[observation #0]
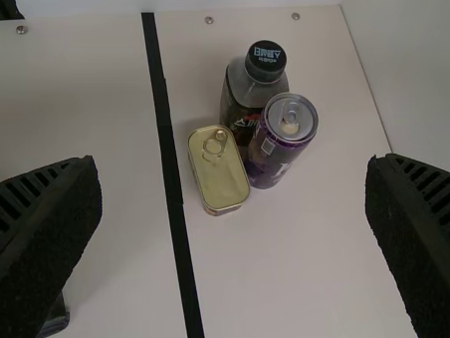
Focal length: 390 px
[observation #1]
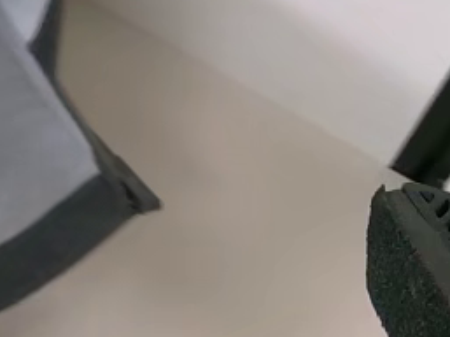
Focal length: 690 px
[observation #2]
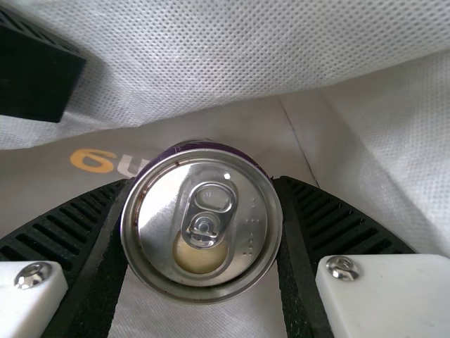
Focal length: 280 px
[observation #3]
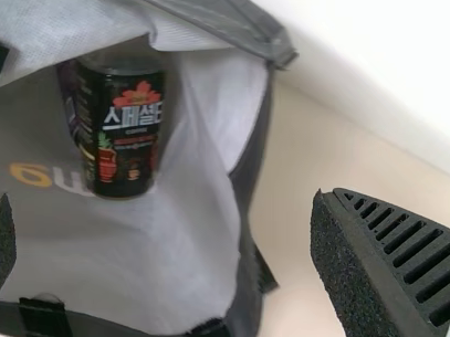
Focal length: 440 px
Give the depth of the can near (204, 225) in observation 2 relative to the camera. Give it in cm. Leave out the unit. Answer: 9.1
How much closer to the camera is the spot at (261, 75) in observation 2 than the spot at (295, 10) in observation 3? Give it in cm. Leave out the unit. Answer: 33.1
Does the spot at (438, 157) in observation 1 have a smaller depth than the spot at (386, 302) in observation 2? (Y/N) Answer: N
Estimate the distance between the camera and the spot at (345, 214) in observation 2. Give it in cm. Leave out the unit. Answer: 9.0
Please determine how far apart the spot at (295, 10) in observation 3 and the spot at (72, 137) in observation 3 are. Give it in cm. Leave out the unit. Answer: 25.1
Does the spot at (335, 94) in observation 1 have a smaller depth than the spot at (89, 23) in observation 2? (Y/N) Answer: N
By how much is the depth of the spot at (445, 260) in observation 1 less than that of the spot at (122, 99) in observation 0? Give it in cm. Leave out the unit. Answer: 43.3
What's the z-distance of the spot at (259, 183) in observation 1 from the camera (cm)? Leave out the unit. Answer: 47.0
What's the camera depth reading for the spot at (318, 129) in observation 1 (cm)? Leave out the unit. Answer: 50.5
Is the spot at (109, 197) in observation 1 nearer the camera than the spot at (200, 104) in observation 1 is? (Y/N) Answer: Y
